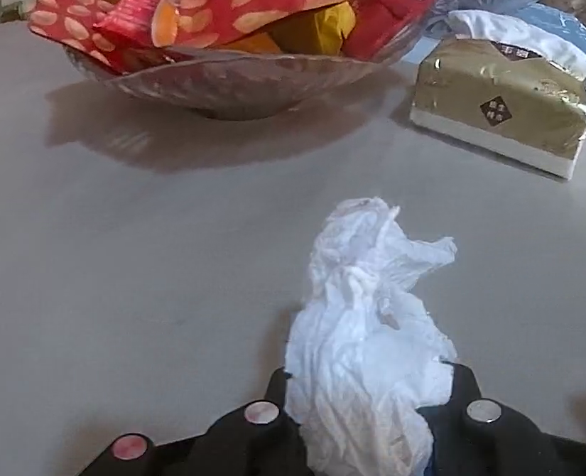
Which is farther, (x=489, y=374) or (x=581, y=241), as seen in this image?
(x=581, y=241)

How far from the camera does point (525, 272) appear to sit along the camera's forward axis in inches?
7.52

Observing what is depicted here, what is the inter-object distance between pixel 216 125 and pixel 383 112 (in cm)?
11.9

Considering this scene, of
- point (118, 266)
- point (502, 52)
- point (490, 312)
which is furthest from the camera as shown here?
point (502, 52)

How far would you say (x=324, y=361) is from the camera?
8.7cm

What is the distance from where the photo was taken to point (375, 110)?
30.4 cm

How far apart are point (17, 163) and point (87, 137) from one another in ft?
0.186

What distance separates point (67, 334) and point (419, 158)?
22.1 centimetres

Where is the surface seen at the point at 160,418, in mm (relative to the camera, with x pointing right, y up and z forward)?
(-50, -65, 144)

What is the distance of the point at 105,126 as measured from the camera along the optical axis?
29.3 centimetres

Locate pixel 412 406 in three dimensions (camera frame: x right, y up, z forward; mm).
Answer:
(23, -34, 80)

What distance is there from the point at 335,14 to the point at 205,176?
0.140 meters

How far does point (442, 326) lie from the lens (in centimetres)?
17.1

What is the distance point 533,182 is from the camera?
0.244m

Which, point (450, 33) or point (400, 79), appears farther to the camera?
point (400, 79)

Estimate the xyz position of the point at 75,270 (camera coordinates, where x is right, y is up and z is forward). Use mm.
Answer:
(-107, -16, 195)

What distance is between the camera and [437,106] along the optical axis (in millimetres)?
266

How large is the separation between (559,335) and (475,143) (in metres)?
0.148

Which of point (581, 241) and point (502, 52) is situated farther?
point (502, 52)

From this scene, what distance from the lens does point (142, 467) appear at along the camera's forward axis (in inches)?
2.59

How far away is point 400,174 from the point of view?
0.816 feet

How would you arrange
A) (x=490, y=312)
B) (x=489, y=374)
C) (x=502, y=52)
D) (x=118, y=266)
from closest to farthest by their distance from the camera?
(x=489, y=374) → (x=490, y=312) → (x=118, y=266) → (x=502, y=52)

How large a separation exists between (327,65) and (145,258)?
0.133 metres
